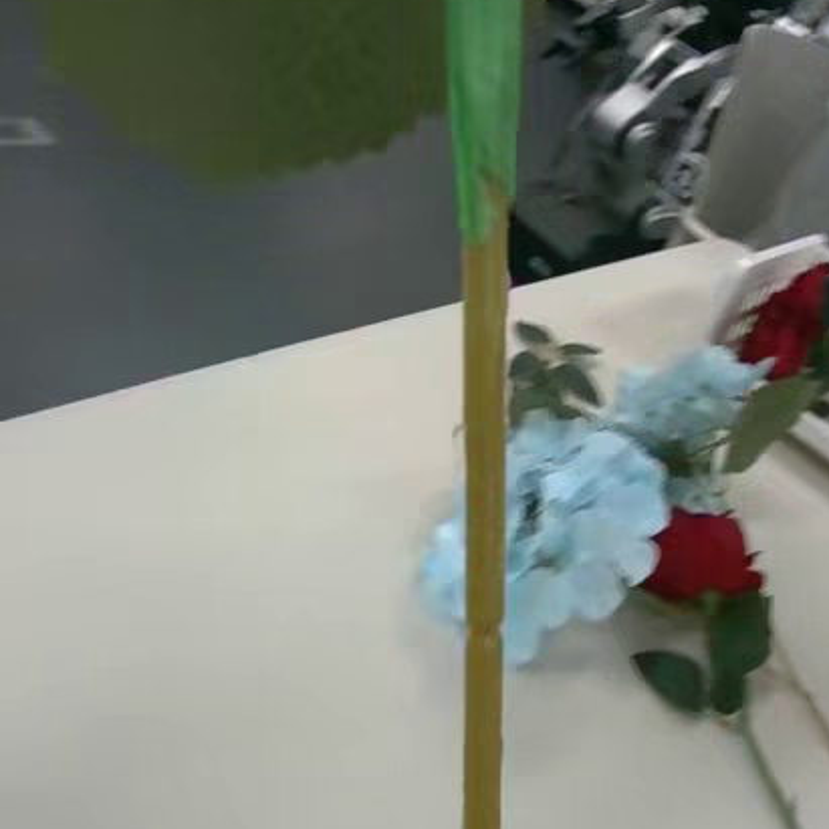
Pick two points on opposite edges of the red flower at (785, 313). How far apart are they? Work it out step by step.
Real size ≈ 6.8 cm
Edge pixels: (764, 302), (821, 332)
Size in the image = √((821 − 764)² + (332 − 302)²) = 64 px
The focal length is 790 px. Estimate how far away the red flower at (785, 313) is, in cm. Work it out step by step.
Depth = focal length × real size / size in the image = 790 × 6.8 / 64 = 83.9 cm
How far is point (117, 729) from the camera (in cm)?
37.8
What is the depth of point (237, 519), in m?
0.493
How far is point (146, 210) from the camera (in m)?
2.155
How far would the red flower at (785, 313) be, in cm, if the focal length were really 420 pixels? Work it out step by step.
Depth = focal length × real size / size in the image = 420 × 6.8 / 64 = 44.6 cm
